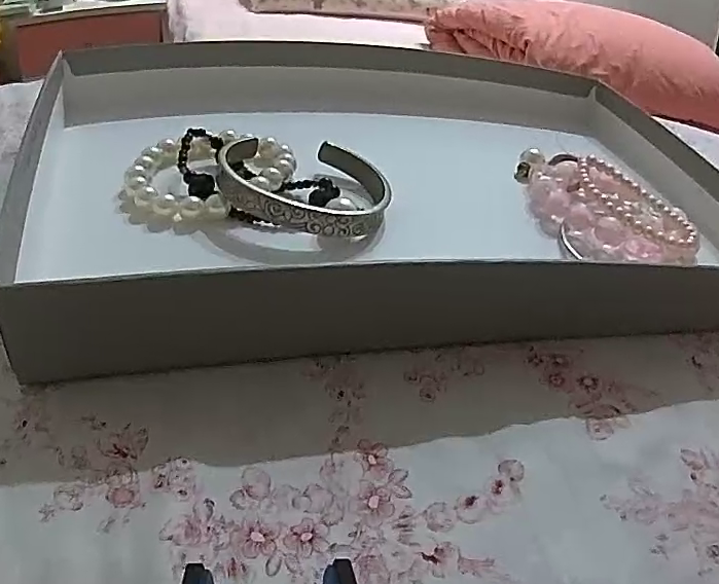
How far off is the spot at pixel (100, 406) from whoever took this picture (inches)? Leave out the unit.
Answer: 6.2
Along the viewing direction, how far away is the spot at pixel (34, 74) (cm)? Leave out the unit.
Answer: 169.2
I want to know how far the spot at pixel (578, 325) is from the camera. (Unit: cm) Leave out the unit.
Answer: 20.7
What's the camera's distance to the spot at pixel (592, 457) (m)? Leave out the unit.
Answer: 0.172
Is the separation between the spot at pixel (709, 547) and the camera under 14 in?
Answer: yes
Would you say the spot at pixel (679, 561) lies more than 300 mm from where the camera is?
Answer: no
